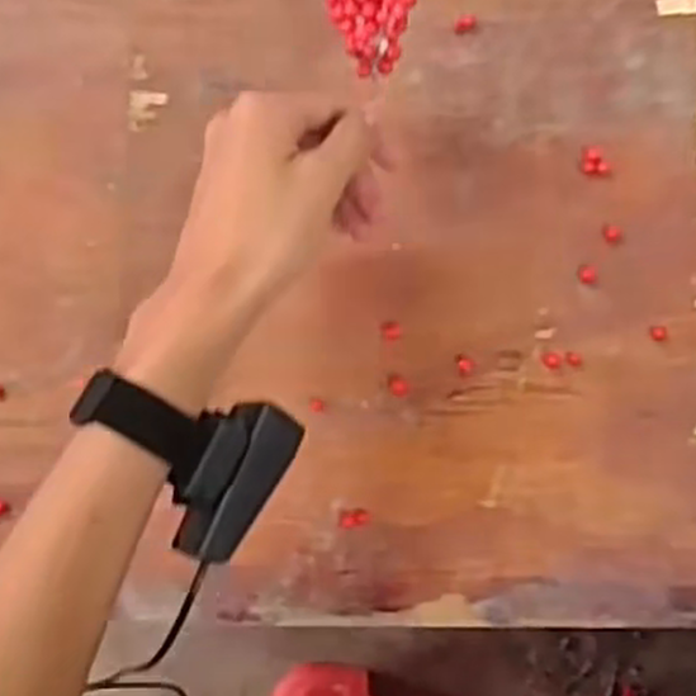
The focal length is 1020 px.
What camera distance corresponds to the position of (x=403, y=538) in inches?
20.82

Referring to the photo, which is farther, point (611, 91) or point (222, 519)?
point (611, 91)

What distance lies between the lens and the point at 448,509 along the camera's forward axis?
0.531 m

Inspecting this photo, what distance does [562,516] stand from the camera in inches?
20.79

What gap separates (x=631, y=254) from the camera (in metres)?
0.539

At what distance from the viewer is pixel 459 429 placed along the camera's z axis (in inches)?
21.01

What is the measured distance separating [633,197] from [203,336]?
256 mm

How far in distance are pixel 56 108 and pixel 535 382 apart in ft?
1.000

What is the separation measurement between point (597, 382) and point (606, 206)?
3.62 inches

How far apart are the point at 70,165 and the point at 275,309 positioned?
0.145 meters

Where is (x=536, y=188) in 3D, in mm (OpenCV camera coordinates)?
(98, -83, 547)

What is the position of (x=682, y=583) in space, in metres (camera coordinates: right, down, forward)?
(0.169, 0.120, 0.520)

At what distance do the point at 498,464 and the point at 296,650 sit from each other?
21.01 inches

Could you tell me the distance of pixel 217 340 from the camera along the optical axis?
1.353 ft

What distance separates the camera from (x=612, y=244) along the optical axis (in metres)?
0.541

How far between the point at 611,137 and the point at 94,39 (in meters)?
0.289

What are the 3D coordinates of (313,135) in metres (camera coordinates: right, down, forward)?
(-0.016, -0.094, 0.458)

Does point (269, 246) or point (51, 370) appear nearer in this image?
point (269, 246)

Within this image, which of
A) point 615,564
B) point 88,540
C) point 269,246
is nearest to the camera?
point 88,540

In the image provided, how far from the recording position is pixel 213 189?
428 millimetres

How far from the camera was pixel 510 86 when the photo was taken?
1.816 feet

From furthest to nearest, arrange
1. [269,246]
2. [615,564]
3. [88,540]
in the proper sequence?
[615,564] → [269,246] → [88,540]

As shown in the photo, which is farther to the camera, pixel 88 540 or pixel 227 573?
pixel 227 573
